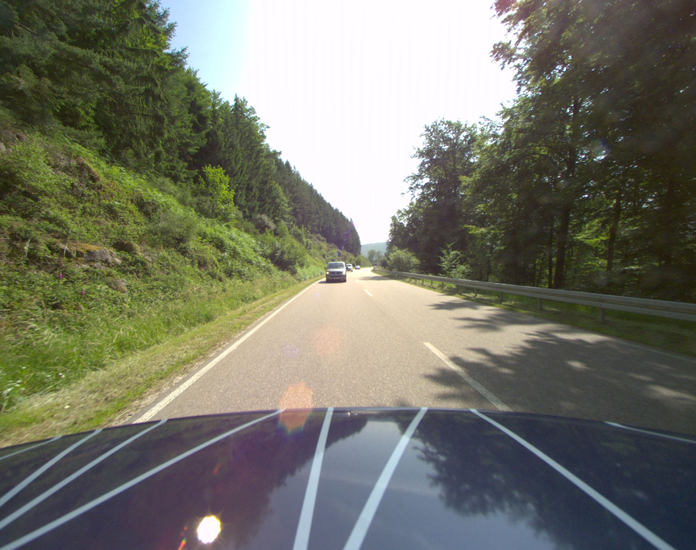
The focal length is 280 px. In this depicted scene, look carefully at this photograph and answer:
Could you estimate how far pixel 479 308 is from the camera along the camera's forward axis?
10.3m

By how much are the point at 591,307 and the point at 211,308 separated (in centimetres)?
1126

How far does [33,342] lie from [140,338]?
1727 mm

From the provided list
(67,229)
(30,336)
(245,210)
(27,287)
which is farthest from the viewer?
(245,210)

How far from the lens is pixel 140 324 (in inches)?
282

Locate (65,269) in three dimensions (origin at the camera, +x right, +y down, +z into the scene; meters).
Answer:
(-8.60, -0.18, 7.90)

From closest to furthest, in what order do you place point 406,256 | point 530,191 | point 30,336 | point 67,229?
1. point 30,336
2. point 67,229
3. point 530,191
4. point 406,256

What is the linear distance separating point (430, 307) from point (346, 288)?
8982 mm

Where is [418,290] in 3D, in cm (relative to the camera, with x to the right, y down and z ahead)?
(423, 95, 1718)

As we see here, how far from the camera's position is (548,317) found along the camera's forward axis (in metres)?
8.38

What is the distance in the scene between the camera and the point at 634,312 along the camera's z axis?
6213 mm

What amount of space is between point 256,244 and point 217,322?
2126cm

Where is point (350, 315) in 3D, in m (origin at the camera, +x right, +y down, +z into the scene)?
(0.03, 1.32, 9.19)

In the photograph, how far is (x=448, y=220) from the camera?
50.6 meters

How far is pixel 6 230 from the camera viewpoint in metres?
7.03

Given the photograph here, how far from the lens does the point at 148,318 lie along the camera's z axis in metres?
7.27

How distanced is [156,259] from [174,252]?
7.65ft

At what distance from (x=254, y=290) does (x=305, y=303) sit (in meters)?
3.91

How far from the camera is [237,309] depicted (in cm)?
1139

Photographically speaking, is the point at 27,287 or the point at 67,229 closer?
the point at 27,287

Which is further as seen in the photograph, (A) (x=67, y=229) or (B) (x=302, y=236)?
(B) (x=302, y=236)

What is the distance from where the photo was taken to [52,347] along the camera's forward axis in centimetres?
433

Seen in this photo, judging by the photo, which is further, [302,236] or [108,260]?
[302,236]
